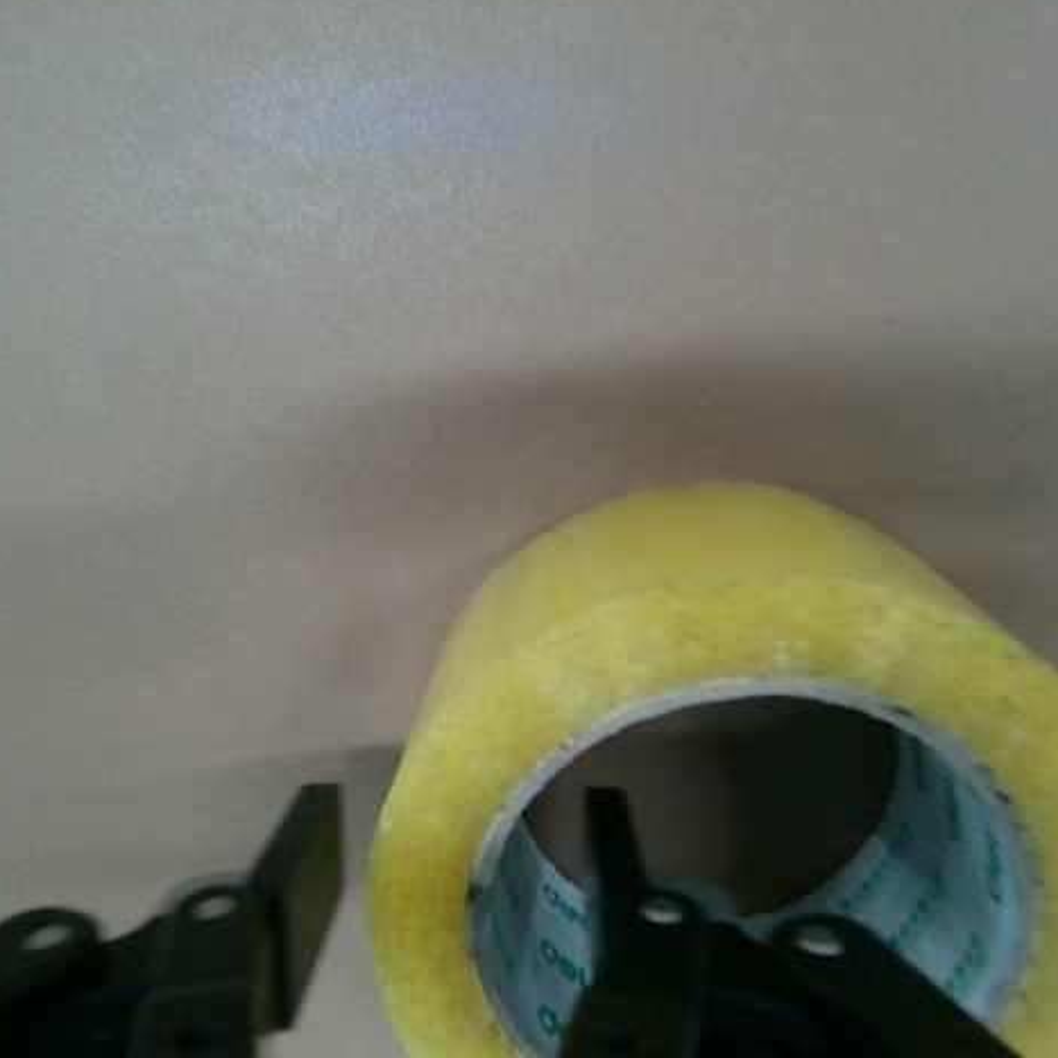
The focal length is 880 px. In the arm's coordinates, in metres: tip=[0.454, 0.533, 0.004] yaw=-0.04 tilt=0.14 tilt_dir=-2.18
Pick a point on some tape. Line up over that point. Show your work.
Tape: at (757, 753)
Going straight down, the gripper lands at: (466, 836)
Offset right in the image ≈ 0.056 m
Offset up in the image ≈ 0.011 m
Image right, in the arm's axes = (cos(yaw), sin(yaw)) = (cos(-0.04), sin(-0.04)) = (0.999, -0.040)
Image up, in the arm's axes = (-sin(yaw), cos(yaw)) = (0.040, 0.999)
Move = offset right × image right + offset up × image up = 0.056 × (0.999, -0.040) + 0.011 × (0.040, 0.999) = (0.056, 0.009) m
Target = tip + move = (0.454, 0.533) + (0.056, 0.009) = (0.510, 0.542) m
Length of the move = √(0.056² + 0.009²) = 0.057 m
Lined up already (within 0.02 m)? 0.057 ≥ 0.02, so no
